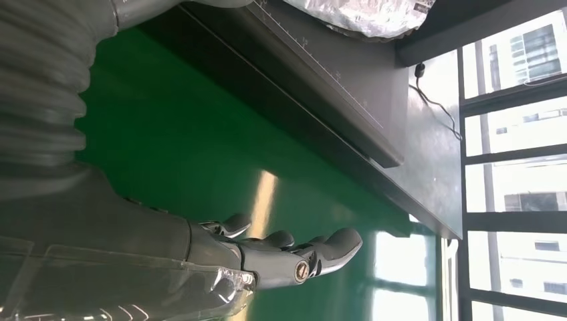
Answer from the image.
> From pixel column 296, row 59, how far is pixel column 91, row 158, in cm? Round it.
18 cm
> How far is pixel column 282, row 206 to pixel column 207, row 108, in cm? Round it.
14 cm
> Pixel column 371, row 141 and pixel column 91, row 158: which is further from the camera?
pixel column 371, row 141
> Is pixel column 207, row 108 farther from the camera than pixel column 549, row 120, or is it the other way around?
pixel column 549, row 120
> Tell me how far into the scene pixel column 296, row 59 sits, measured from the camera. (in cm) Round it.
24 cm
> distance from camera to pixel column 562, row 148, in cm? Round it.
240 cm
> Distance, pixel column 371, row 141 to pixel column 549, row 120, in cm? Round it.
326 cm
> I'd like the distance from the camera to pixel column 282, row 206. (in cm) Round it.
35 cm
